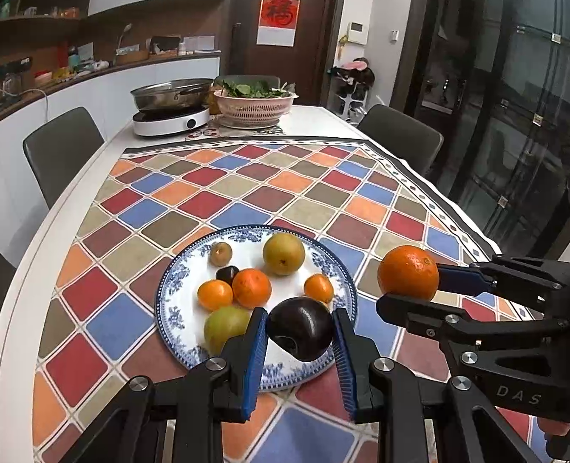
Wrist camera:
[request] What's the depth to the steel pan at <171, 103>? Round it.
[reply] Around 0.62 metres
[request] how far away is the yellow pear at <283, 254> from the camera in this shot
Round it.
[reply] Around 0.28 metres
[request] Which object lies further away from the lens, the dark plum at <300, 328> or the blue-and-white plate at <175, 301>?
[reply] The blue-and-white plate
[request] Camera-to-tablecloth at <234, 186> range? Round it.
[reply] Around 0.47 metres
